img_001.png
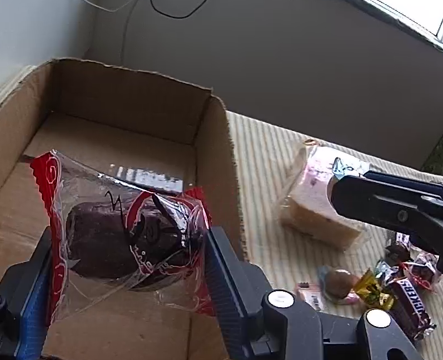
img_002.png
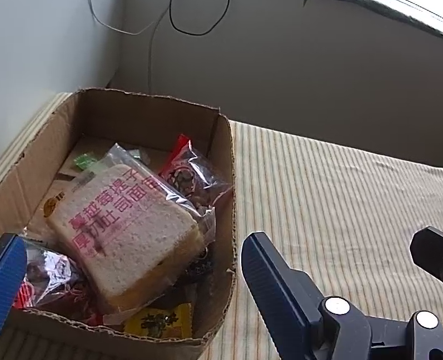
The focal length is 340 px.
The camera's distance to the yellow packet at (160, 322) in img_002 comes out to 221mm.
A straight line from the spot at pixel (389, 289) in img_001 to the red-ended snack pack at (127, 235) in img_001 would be 284mm long.
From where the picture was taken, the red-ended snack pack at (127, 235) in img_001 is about 95mm away.
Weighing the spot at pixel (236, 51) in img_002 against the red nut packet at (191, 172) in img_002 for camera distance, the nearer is the red nut packet at (191, 172) in img_002.
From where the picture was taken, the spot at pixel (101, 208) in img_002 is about 231mm away.
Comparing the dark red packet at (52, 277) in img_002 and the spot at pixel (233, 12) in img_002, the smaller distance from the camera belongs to the dark red packet at (52, 277) in img_002.
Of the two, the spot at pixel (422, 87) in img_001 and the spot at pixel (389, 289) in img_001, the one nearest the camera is the spot at pixel (389, 289) in img_001.
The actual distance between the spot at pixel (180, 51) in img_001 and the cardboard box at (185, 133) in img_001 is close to 491mm.
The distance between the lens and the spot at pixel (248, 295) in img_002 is 275mm.
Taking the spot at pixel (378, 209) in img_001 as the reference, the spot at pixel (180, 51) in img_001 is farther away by 621mm.
